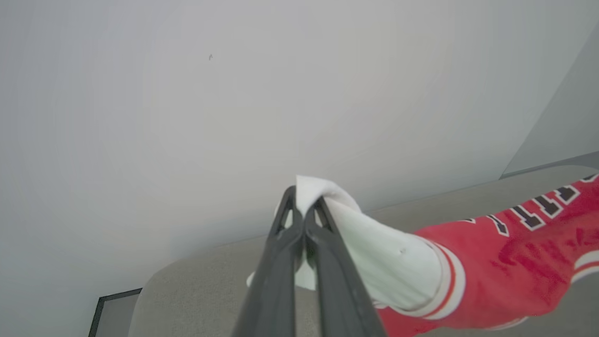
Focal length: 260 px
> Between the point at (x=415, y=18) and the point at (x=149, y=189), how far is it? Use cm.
58.5 centimeters.
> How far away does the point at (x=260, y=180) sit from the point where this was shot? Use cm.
59.0 centimeters.
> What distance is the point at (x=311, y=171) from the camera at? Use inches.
23.2 inches.
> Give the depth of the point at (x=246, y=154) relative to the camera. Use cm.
52.8 centimeters.
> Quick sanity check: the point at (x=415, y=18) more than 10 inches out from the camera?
Yes.
